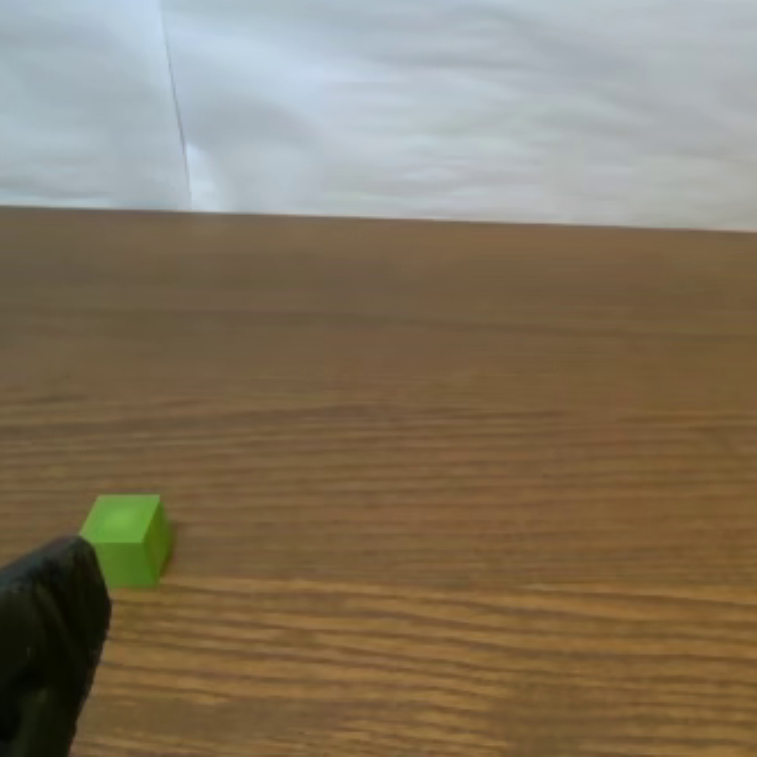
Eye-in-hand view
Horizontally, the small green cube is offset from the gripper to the left.
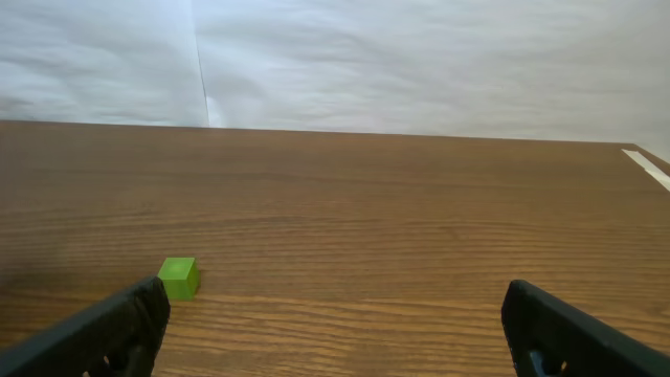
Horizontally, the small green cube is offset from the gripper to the left.
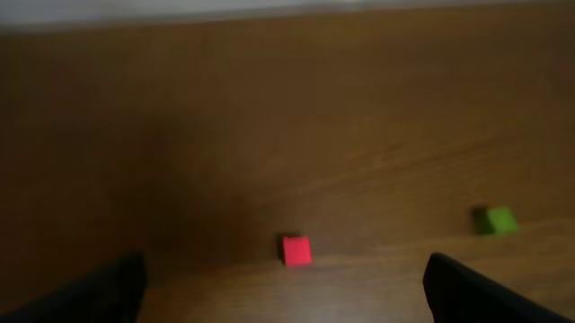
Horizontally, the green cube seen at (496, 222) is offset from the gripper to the right.
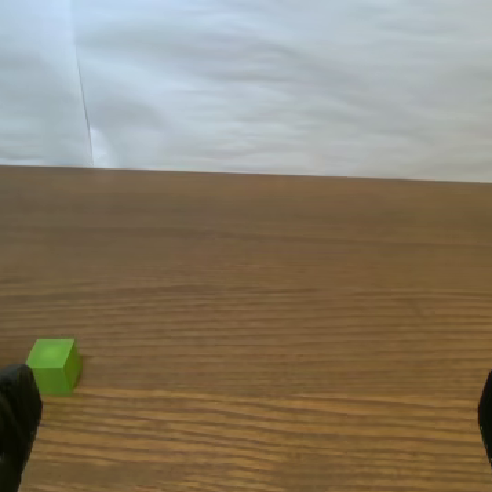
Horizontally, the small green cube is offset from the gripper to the left.
